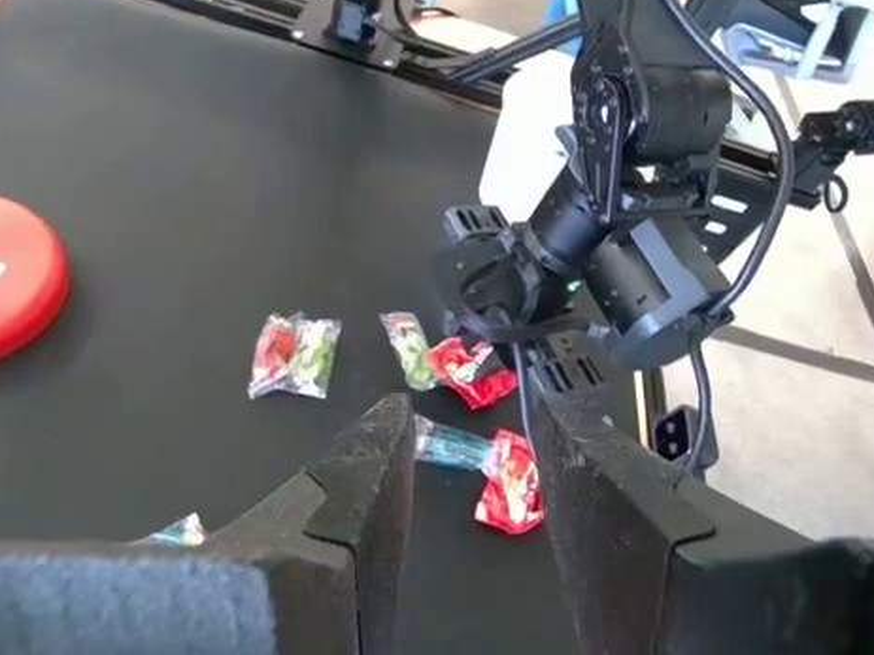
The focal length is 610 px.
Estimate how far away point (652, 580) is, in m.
0.064
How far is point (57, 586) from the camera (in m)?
0.034
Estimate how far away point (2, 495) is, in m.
0.379
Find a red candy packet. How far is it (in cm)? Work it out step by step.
Location: (472, 372)
Edge pixels: (447, 339), (496, 399)
Apparent size = sqrt((496 - 447)^2 + (399 - 339)^2) = 77 px
True size ≈ 6.3 cm
Distance = focal length * true size / apparent size = 610 * 6.3 / 77 = 49.9 cm
